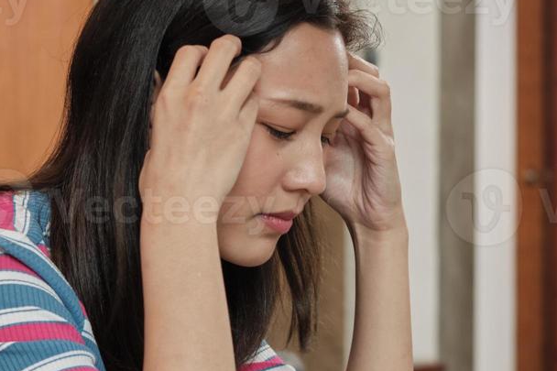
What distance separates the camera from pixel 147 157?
3.71 feet

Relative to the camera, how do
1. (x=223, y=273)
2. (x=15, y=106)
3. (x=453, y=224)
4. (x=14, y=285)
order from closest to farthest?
(x=14, y=285)
(x=223, y=273)
(x=15, y=106)
(x=453, y=224)

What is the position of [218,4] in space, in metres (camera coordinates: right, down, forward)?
(-0.05, -0.14, 1.17)

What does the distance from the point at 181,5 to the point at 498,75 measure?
4730 millimetres

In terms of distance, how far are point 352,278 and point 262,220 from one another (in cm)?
328

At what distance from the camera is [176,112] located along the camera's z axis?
3.60 feet

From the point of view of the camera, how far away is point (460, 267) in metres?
5.30

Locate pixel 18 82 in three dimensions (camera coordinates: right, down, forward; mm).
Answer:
(-654, -258, 3792)

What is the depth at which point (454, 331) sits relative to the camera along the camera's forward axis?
5.26 m

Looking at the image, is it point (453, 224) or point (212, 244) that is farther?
point (453, 224)

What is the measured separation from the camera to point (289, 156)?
46.3 inches

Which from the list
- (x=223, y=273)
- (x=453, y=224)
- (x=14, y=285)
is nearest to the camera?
(x=14, y=285)

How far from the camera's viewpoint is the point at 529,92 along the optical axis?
6.16 metres

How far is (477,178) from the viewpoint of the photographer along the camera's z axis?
554 cm

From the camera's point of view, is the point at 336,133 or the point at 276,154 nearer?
the point at 276,154

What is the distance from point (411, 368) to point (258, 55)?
1.19ft

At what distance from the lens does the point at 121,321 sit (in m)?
1.16

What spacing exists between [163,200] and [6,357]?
0.16 metres

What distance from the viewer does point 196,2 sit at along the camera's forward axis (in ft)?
3.83

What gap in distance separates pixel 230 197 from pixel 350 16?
0.76 ft

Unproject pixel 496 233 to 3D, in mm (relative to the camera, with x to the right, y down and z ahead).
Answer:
(840, 183, 5734)

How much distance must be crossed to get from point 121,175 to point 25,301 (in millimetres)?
178

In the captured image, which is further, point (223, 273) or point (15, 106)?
point (15, 106)
